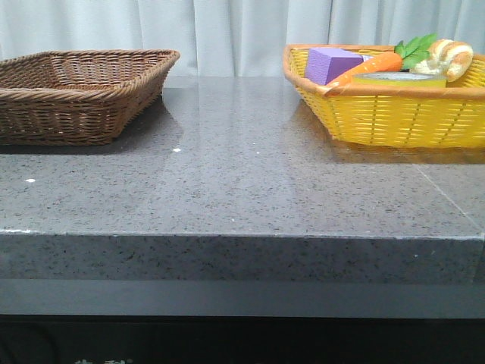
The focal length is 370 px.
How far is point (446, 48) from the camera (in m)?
0.57
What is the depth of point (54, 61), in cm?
65.0
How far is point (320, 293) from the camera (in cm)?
29.4
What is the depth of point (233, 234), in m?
0.25
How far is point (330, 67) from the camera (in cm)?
56.3
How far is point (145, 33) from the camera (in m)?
0.80
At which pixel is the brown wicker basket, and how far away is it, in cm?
(73, 97), 35.0 cm
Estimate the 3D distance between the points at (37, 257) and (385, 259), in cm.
24.1
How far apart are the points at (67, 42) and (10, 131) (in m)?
0.53
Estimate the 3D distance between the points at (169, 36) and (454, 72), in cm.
55.7
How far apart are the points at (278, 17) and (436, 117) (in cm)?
57.0
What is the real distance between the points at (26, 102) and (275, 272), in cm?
27.9
